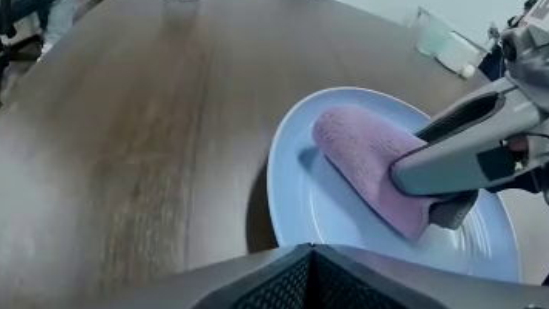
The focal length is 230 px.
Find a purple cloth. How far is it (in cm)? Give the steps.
Location: (363, 155)
Endpoints: (356, 189), (411, 135)
Size in pixels = √((411 - 356)² + (189 - 135)²) = 77 px
Actual size ≈ 5.6 cm
Distance from the camera = focal length · actual size / size in pixels = 230 · 5.6 / 77 = 16.7 cm
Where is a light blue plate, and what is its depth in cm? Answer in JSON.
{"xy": [296, 175], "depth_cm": 17.2}
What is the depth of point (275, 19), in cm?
39.5
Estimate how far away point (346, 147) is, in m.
0.166
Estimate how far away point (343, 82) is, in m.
0.318
